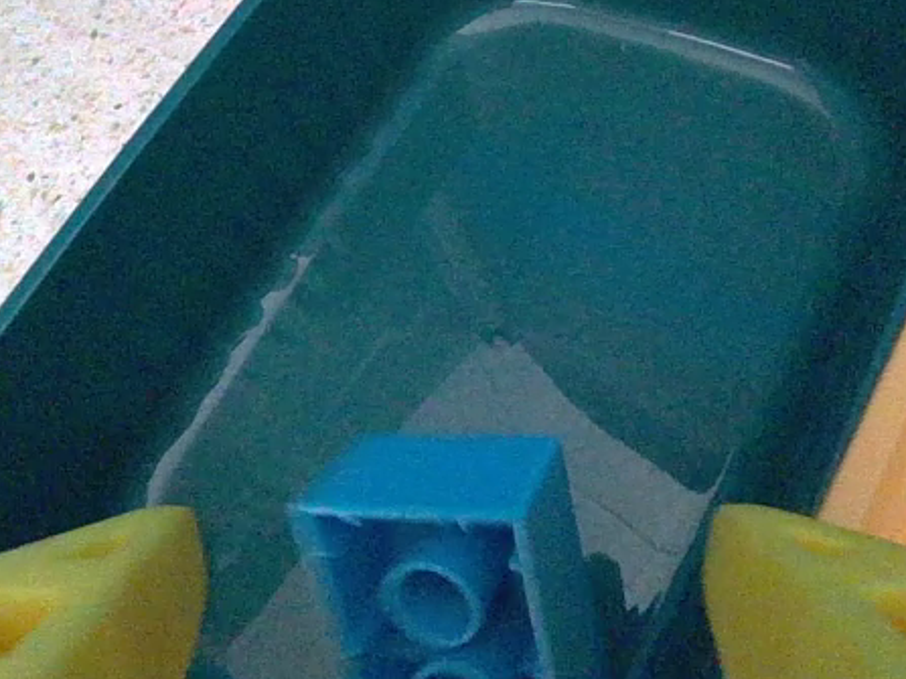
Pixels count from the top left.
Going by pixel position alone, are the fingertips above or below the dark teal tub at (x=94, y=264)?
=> The fingertips appear below the dark teal tub at (x=94, y=264) in the picture.
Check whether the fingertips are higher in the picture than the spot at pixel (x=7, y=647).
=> Yes.
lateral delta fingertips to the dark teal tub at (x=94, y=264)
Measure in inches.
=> It comes to 3.3 inches to the left.
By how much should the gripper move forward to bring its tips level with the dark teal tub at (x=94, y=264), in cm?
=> Roughly 9.6 centimetres.
